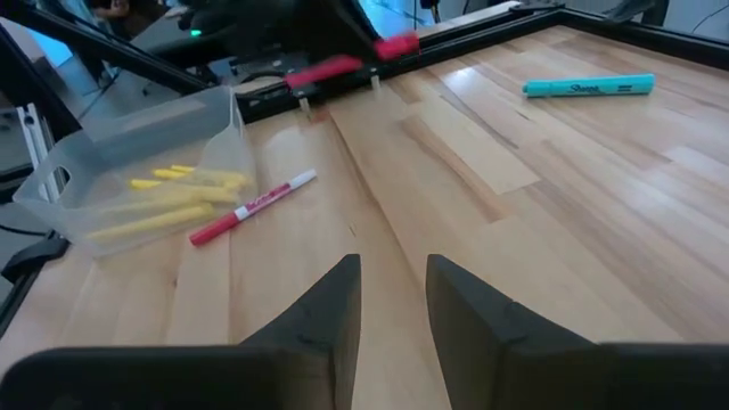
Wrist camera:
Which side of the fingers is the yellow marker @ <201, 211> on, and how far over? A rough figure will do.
17 cm to the left
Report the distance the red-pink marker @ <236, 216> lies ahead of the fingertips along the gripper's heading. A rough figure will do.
about 23 cm
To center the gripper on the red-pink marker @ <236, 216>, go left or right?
left
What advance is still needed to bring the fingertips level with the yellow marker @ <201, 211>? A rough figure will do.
about 25 cm
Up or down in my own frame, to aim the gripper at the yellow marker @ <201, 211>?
down
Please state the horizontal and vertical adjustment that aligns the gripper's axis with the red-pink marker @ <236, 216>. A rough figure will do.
13 cm to the left, 8 cm down
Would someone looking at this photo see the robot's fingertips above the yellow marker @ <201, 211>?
no
